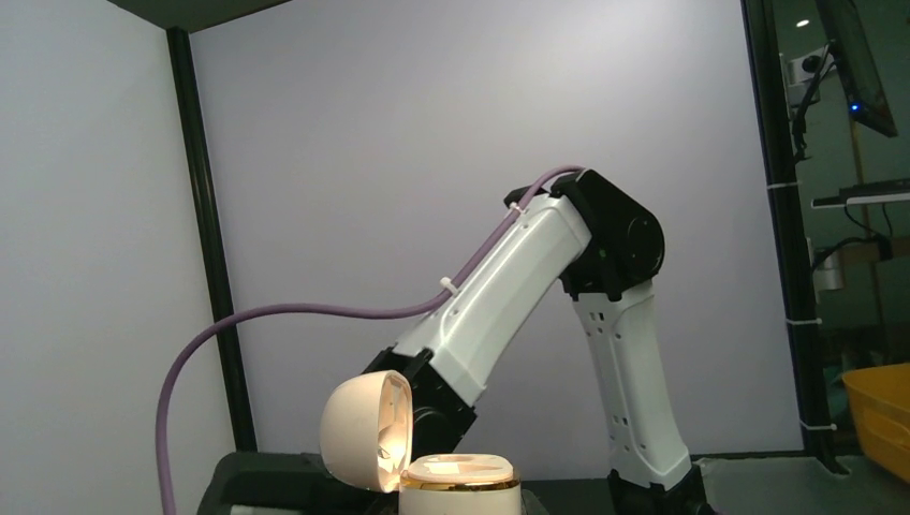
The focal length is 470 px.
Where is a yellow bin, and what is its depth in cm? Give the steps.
Pixel: (877, 385)
Endpoints: (876, 367), (876, 461)
Size in the image = 461 - 367 = 94 px
Actual size ≈ 13.1 cm
Distance from the camera = focal length · actual size / size in the image = 470 · 13.1 / 94 = 65.5 cm
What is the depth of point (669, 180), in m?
0.745
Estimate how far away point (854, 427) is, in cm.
68.1
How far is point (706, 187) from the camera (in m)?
0.732
